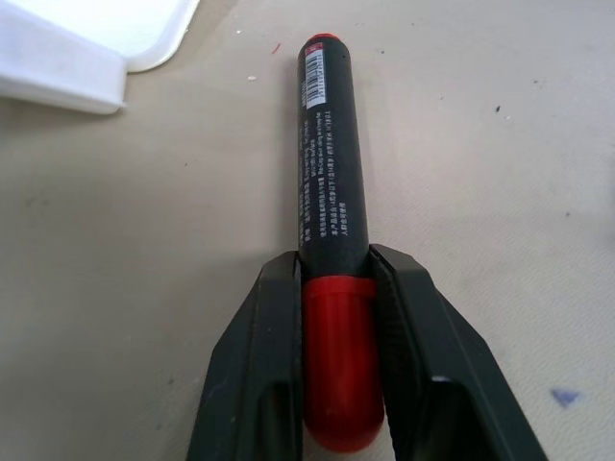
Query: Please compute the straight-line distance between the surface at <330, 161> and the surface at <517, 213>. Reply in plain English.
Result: Around 60mm, point to point.
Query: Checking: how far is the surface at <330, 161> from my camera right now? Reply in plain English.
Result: 99mm from the camera.
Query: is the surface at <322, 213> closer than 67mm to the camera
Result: no
